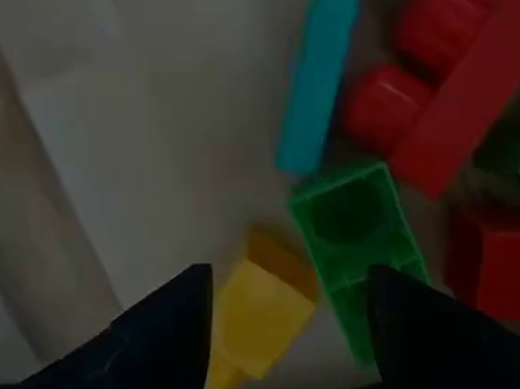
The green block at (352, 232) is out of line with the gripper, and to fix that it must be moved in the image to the left.
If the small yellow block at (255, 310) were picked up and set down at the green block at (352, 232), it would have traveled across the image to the right.
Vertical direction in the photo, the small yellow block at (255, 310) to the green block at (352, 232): up.
